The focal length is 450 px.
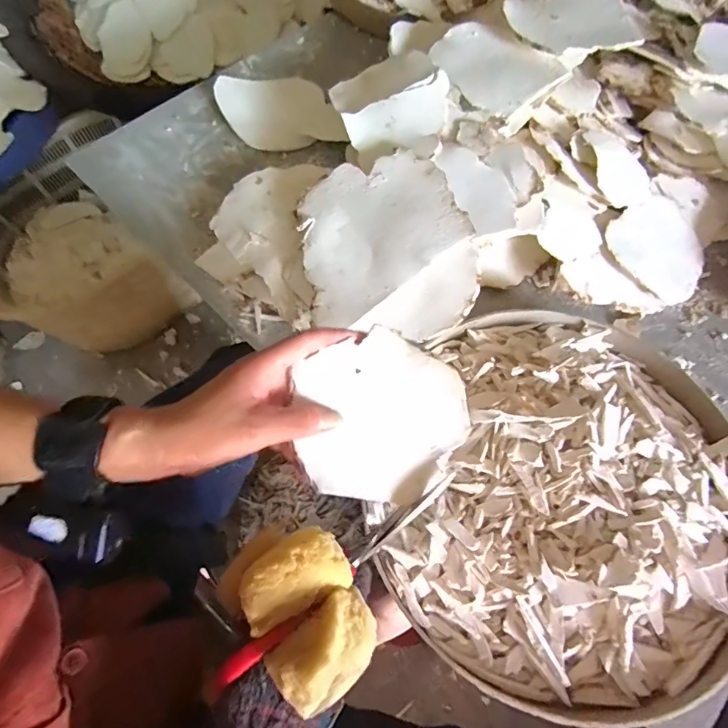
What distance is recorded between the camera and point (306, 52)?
619mm

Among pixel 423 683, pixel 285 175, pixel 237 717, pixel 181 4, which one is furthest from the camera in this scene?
pixel 181 4

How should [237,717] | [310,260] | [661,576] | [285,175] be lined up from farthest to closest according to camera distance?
[285,175]
[310,260]
[661,576]
[237,717]

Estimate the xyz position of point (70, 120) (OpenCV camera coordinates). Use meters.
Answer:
(-0.645, -0.535, 0.989)

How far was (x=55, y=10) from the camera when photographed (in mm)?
1132

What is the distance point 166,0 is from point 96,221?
0.51 metres

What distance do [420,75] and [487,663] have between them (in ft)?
1.76

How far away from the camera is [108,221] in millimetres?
1092

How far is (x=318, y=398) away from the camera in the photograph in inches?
12.35

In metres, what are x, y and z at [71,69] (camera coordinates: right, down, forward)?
(-0.663, -0.668, 1.020)

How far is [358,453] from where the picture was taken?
307 mm

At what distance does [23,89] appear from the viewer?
0.97 meters

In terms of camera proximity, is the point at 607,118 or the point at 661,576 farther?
the point at 607,118

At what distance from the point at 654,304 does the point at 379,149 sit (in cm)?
31.9

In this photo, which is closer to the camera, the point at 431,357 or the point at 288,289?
the point at 431,357

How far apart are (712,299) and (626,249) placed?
10.6 cm

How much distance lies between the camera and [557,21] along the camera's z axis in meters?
0.51

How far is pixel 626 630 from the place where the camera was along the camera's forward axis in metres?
0.31

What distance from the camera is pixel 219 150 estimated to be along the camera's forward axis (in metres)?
0.55

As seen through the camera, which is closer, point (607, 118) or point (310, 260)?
point (310, 260)

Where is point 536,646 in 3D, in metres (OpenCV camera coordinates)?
(0.119, 0.195, 0.311)

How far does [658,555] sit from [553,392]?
0.14 m

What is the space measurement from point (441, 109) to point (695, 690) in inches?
20.56
